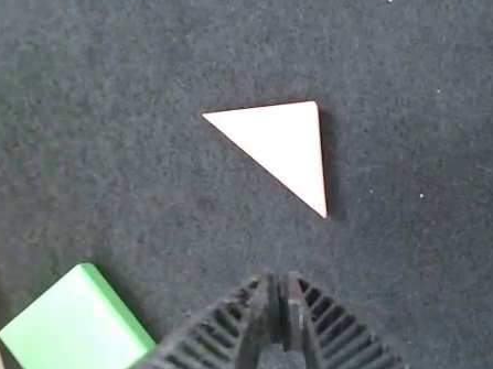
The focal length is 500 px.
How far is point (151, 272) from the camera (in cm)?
16.6
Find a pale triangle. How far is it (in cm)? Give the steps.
Pixel: (280, 152)
Opposite edges: (263, 167), (316, 103)
Size in the image = sqrt((316 - 263)^2 + (167 - 103)^2) = 83 px
Physical size ≈ 2.7 cm
Distance = focal length * physical size / size in the image = 500 * 2.7 / 83 = 16.3 cm
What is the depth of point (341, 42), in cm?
16.2
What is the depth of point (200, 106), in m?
0.165
